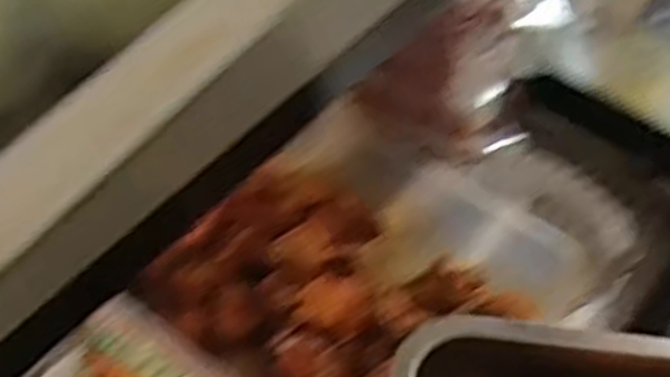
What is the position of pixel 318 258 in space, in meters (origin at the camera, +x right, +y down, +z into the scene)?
(-0.013, 0.053, 0.687)

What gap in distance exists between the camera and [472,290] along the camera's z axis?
719 millimetres

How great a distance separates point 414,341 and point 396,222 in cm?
26.4

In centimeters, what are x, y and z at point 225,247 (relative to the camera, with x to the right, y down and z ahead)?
(-8.0, 4.3, 67.8)

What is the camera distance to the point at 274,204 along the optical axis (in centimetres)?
71.3

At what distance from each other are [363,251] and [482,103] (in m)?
0.169

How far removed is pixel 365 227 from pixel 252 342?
0.450 feet

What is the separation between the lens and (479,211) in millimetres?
726

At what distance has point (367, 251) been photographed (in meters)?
0.699

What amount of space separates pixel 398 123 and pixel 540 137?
153 mm

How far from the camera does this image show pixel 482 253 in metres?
0.722

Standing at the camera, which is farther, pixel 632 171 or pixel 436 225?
pixel 632 171

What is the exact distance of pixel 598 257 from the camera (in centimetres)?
75.4

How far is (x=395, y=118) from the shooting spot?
82.8cm

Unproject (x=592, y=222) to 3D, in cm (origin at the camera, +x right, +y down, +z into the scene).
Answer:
(21.9, 2.9, 78.1)

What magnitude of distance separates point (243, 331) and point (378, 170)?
185 mm

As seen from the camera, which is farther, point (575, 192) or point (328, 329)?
point (575, 192)

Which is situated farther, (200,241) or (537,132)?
(537,132)

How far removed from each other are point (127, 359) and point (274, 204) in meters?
0.169

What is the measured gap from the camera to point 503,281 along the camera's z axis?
708 mm

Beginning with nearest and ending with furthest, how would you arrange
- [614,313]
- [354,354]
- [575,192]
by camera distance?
1. [354,354]
2. [614,313]
3. [575,192]

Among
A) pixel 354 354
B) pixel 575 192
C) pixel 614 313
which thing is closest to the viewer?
pixel 354 354

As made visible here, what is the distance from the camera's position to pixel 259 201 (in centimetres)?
71.1
